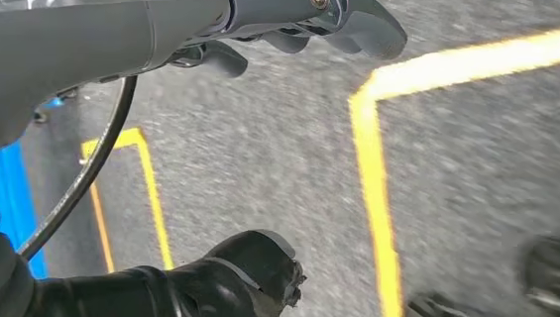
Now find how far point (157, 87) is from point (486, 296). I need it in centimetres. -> Roughly 75.2 cm in a straight line.
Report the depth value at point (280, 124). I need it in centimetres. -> 70.2 cm or so.
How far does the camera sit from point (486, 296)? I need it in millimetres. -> 517 mm from the camera.
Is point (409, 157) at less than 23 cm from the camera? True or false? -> false
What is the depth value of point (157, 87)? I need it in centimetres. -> Maybe 95.0 cm.
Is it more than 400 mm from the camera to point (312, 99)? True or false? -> true
